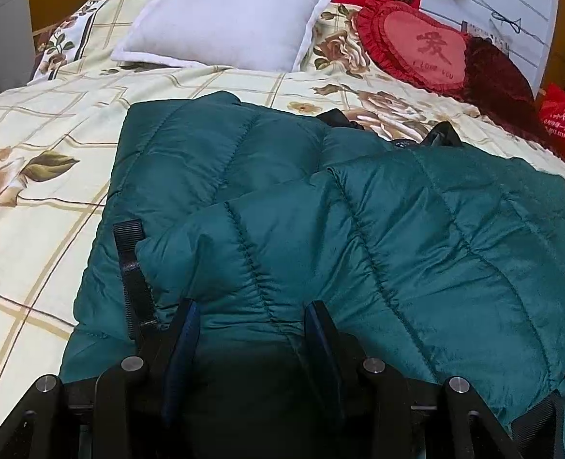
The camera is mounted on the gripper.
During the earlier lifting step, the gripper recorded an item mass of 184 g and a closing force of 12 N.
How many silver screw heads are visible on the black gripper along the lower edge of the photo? Four
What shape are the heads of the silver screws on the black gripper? Round
Tell me the distance between the camera and the white pillow at column 226, row 27. Answer in centimetres. Round it. Don't use digits. Forty-nine centimetres
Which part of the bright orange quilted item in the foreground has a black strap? The quilted item is dark teal, not orange.
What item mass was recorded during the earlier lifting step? The recorded item mass was 184 g.
